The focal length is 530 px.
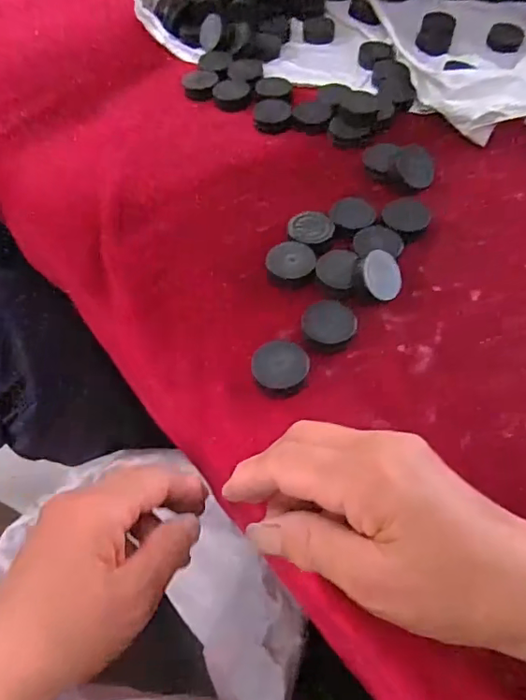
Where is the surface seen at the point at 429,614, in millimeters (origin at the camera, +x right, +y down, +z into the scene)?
(61, 97, 195)

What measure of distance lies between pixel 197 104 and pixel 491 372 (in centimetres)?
33.9

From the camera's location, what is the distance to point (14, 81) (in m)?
0.487

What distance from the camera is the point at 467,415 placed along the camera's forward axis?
11.95 inches

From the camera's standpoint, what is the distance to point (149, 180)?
42.3cm

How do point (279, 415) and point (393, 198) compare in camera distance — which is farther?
point (393, 198)

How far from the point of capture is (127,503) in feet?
0.811

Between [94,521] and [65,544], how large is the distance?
0.014 metres

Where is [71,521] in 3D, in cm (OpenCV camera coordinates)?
(-8.3, 7.4, 23.1)

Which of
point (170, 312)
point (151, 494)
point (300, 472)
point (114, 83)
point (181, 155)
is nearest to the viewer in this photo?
point (300, 472)

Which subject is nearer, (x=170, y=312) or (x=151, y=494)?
(x=151, y=494)

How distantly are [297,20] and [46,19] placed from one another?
0.878 ft

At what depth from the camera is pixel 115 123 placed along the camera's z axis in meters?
0.457

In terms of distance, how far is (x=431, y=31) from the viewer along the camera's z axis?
51.4 centimetres

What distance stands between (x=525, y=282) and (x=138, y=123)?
337mm

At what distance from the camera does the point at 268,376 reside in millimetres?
308

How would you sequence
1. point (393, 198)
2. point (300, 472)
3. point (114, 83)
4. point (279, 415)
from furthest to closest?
point (114, 83) > point (393, 198) > point (279, 415) > point (300, 472)

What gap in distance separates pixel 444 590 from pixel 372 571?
2.7cm

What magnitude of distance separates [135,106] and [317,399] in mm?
328

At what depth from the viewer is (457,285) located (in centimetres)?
35.5

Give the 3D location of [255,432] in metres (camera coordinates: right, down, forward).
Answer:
(-0.004, 0.046, 0.296)

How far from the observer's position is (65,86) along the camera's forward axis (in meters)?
0.486

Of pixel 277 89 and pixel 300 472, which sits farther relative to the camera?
pixel 277 89
